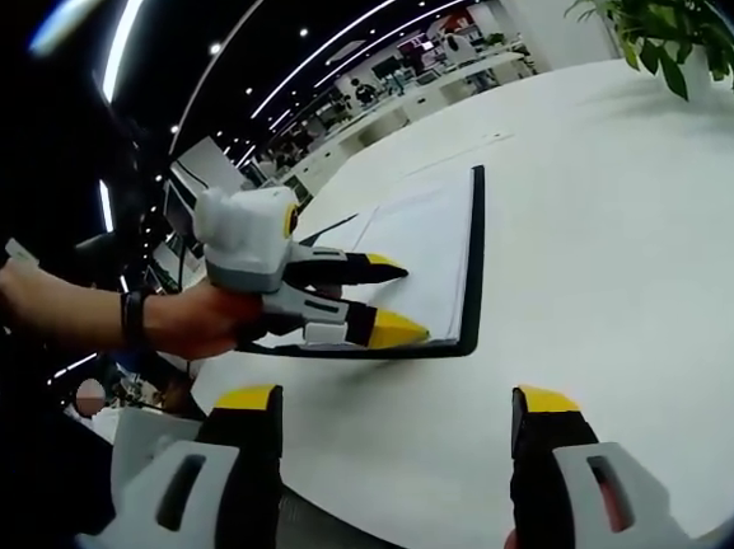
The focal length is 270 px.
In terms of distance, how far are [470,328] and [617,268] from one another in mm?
135

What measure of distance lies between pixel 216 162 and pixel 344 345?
16.846 ft

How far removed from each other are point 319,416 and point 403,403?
0.314 ft

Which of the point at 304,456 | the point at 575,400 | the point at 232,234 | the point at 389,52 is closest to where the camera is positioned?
the point at 575,400

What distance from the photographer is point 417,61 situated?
346.7 centimetres

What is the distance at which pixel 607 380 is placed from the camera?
0.341 feet

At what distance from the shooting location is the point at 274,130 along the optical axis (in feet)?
16.003

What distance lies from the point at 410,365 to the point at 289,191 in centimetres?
17.5

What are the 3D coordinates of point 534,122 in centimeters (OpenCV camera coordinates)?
(31.3, -29.5, 38.0)

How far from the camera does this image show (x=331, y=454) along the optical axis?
0.196m

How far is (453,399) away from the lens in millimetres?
171

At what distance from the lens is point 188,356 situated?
0.685 feet

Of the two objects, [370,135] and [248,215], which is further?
[370,135]

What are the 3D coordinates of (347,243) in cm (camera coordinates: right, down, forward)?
(-3.3, -5.3, 45.8)

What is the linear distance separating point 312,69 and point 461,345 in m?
6.324

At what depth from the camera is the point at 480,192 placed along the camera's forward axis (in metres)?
0.328

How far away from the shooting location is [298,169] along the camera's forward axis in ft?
9.974

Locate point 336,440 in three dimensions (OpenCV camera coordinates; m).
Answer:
(-0.030, 0.146, 0.205)

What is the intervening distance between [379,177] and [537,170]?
436mm

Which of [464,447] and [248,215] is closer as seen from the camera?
[464,447]

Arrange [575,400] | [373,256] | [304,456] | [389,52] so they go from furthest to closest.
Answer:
[389,52] → [373,256] → [304,456] → [575,400]

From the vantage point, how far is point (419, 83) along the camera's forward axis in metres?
3.124

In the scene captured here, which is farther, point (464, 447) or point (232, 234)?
point (232, 234)
